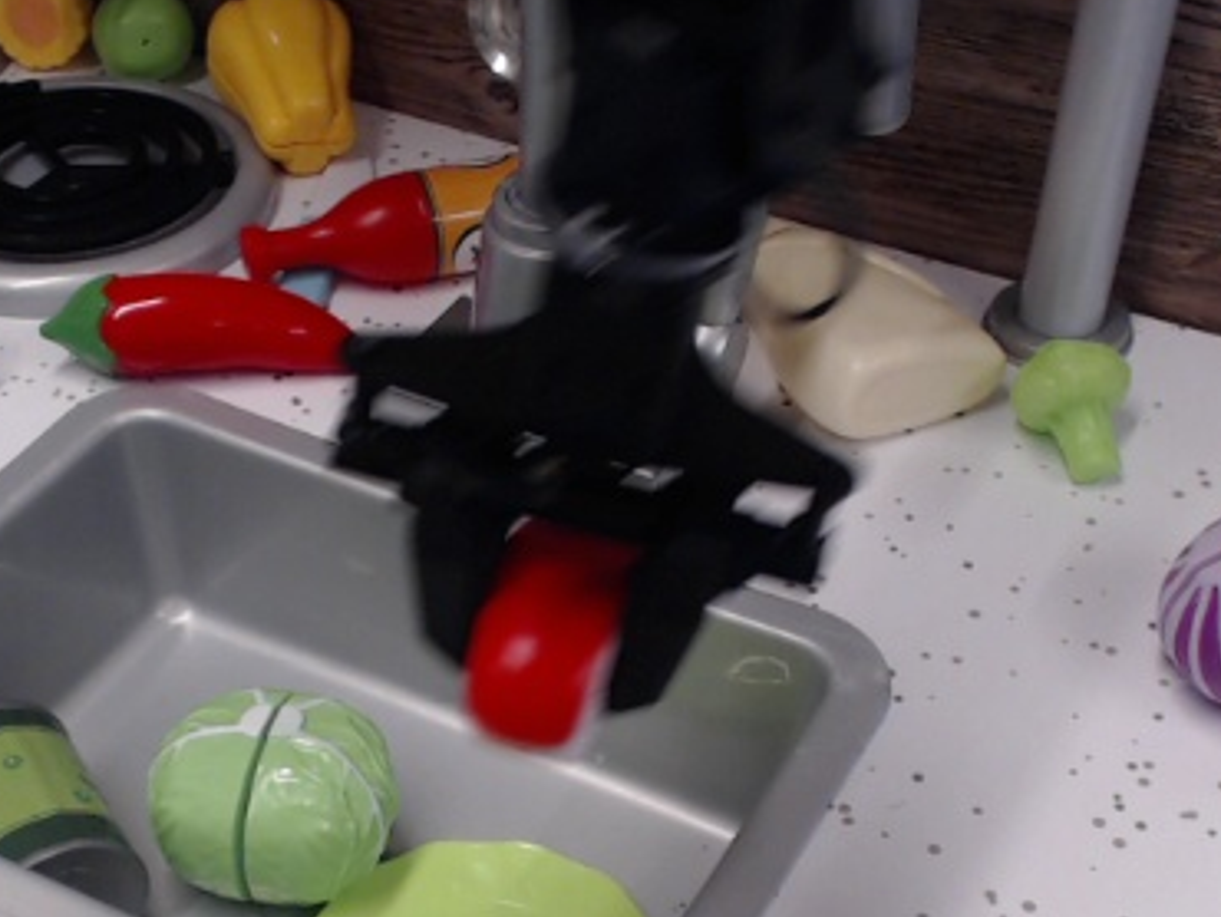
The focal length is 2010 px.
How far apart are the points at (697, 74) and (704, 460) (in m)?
0.081
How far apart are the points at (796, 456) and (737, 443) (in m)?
0.012
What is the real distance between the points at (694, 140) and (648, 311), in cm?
3.7
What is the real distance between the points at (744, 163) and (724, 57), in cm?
1.9
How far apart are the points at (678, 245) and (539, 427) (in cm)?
5.1
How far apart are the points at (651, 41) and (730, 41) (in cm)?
1.4
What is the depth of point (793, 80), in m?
0.313
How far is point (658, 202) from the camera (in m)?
0.332
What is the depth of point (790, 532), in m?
0.393
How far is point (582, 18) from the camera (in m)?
0.333
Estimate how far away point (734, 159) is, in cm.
33.1
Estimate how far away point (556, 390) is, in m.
0.366
